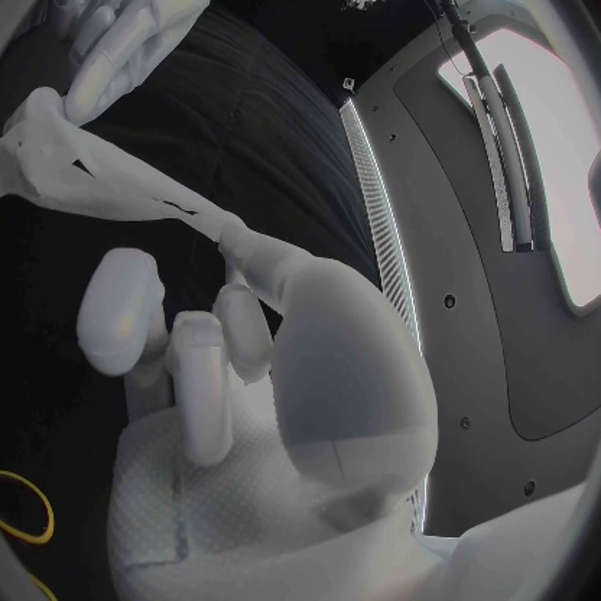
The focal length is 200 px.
Report the point-to-point distance between the spot at pixel (152, 231) and the spot at pixel (215, 265). Use m. Return JSON.
Answer: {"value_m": 0.20}
Report the point-to-point distance between the spot at pixel (413, 205) and the spot at pixel (380, 127). Use m. Return JSON.
Answer: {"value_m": 0.86}
Report the point-to-point distance between the spot at pixel (337, 117) and the spot at pixel (425, 124). Use m. Return JSON.
Answer: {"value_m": 1.03}
Checking: how far is the spot at pixel (380, 127) from my camera right now in m? Return JSON.
Answer: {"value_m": 1.65}
Work out how far the spot at pixel (337, 117) is from the camera's viewpoint. Use m. Return JSON.
Answer: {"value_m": 1.91}
